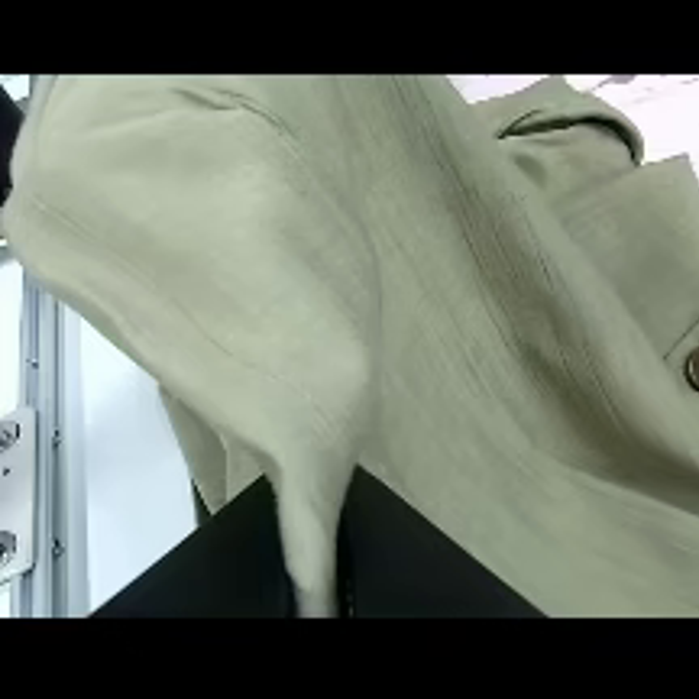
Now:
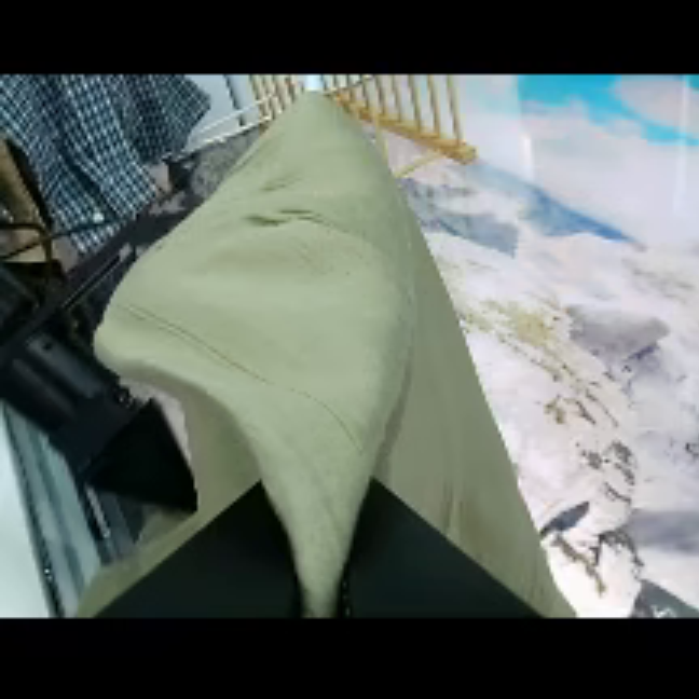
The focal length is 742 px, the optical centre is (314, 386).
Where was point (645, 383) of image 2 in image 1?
out of view
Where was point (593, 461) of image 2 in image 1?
out of view
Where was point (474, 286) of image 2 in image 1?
out of view
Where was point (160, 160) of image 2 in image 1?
out of view
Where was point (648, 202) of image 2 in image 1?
out of view
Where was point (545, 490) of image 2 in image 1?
out of view
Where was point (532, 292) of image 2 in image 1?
out of view
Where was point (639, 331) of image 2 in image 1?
out of view
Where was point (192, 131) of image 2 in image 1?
out of view
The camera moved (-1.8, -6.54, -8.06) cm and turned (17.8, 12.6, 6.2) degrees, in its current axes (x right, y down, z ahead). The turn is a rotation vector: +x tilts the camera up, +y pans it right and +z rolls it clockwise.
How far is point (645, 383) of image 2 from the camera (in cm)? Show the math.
Same point in image 1: out of view, so can't triangulate
Depth: about 56.3 cm
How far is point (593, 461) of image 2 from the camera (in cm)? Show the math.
Same point in image 1: out of view, so can't triangulate
Depth: about 52.3 cm
